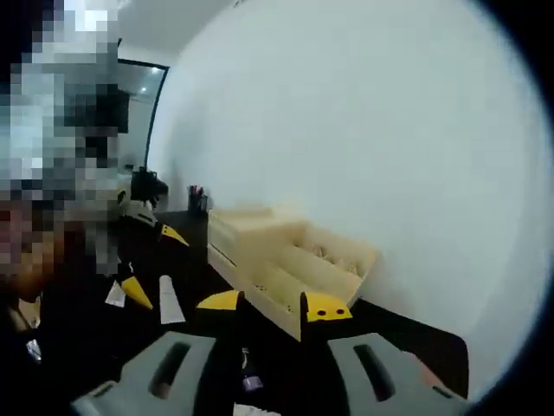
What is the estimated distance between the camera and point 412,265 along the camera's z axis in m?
0.309

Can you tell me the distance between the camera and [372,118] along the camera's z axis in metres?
0.354

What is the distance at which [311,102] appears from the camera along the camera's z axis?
45.9 centimetres

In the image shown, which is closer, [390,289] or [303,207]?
[390,289]

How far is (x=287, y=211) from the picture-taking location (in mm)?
537

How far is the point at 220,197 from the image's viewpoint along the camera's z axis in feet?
2.538

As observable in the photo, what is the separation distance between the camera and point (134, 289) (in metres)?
0.154

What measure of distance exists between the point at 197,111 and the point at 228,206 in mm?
666

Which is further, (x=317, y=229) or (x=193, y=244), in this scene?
(x=193, y=244)

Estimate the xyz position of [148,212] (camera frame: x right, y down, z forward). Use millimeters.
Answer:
(-204, 9, 248)

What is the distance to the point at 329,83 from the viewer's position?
0.414 meters

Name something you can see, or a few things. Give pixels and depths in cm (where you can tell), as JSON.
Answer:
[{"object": "white tube", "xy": [169, 299], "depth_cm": 27.5}, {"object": "small purple bottle", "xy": [251, 380]}, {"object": "drawer box", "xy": [290, 269]}]

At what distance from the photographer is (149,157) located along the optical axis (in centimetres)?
192.3

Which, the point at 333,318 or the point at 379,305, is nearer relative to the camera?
the point at 333,318

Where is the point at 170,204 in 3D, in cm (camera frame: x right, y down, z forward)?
(-81.8, -2.0, 127.8)

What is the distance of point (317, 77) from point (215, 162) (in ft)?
1.854

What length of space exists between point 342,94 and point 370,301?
0.538m

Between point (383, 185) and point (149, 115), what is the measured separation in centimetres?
275.0
